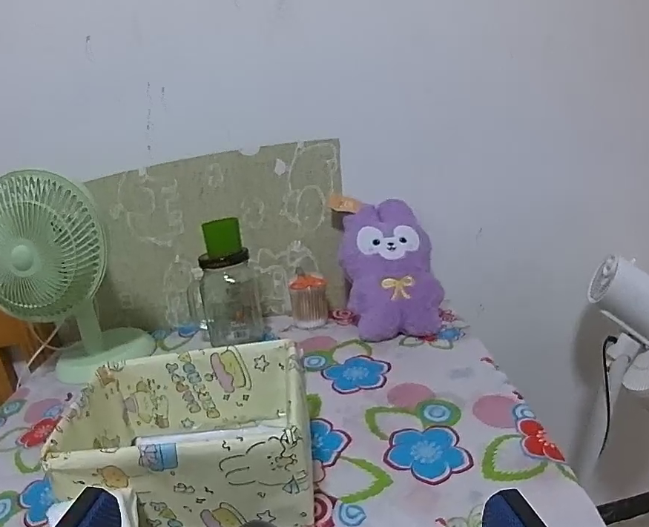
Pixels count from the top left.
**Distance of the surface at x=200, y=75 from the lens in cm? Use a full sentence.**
Measured from the camera, the surface at x=200, y=75 is 67.4 centimetres away.

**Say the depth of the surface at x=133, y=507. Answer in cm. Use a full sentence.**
The surface at x=133, y=507 is at a depth of 26.4 centimetres.

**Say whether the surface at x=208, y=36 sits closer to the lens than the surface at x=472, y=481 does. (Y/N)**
N

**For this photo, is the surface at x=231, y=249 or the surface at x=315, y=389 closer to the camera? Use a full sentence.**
Out of the surface at x=231, y=249 and the surface at x=315, y=389, closest to the camera is the surface at x=315, y=389.

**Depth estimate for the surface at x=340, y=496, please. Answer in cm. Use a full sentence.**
Measured from the camera, the surface at x=340, y=496 is 33.4 centimetres away.

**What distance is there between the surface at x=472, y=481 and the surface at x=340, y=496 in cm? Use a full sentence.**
The direct distance between the surface at x=472, y=481 and the surface at x=340, y=496 works out to 11.2 centimetres.

